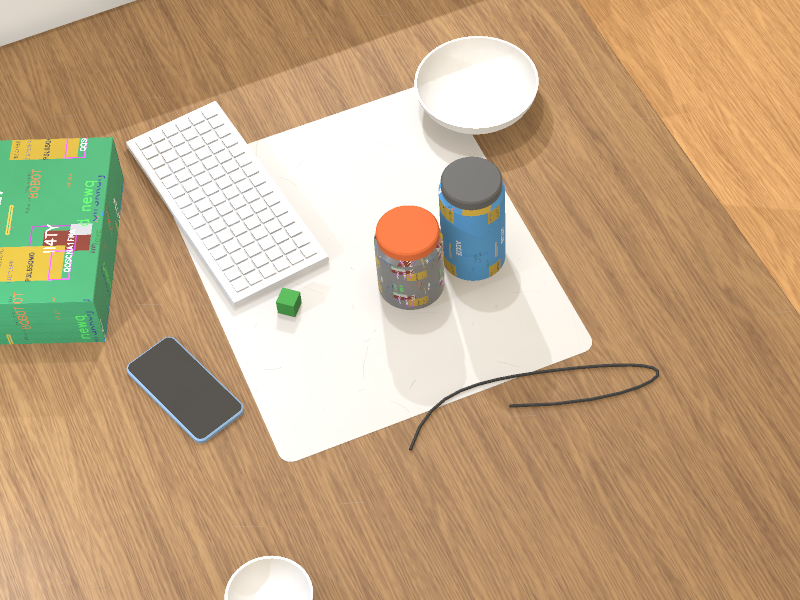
Q: Need the farther of the keyboard at pixel (227, 203) and the surface at (248, 599) from the camera. Tell me briefly.
A: The keyboard at pixel (227, 203) lies farther out.
Q: Tell me the distance from the camera to the jar at pixel (472, 218). Tell me briefly.
A: I'd estimate 2.18 m.
Q: depth from camera for the phone at pixel (185, 389)
Tell me briefly.
A: Looks like 2.20 m.
